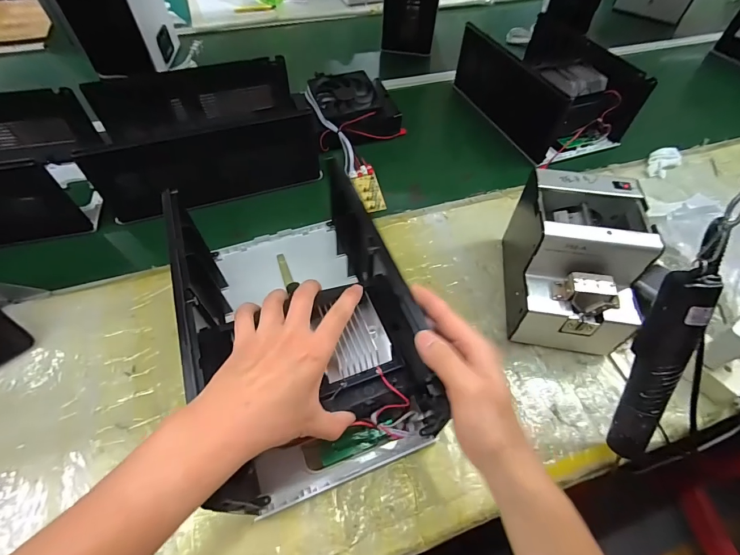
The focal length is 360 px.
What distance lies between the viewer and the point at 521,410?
0.420 m

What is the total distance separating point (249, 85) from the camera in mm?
679

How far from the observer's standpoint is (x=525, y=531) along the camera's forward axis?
0.282 m

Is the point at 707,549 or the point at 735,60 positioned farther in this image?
the point at 735,60

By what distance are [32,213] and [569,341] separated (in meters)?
0.754

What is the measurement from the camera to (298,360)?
290 millimetres

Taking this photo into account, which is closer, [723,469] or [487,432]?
[487,432]

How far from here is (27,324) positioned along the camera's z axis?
0.454m

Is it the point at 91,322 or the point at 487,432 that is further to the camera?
the point at 91,322

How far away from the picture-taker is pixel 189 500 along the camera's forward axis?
0.725 feet

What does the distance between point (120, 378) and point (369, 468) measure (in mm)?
306

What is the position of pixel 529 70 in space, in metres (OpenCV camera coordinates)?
(0.292, -0.380, 0.668)

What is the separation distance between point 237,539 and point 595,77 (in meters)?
0.902

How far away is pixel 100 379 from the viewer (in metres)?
0.427

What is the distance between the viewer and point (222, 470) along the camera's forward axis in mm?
235

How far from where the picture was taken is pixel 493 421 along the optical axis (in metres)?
0.274

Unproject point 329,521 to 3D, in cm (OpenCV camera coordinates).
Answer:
(-3.9, 23.4, 35.0)

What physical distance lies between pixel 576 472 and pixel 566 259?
0.763 feet

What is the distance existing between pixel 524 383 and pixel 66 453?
20.18 inches

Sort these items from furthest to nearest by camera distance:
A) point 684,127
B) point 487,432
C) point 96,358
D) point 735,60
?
point 684,127
point 735,60
point 96,358
point 487,432

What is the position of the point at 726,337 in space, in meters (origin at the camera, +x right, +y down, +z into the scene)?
(0.399, 0.068, 0.408)

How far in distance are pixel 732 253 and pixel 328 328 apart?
0.533 meters

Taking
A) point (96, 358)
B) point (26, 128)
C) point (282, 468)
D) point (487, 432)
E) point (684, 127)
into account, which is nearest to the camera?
point (487, 432)
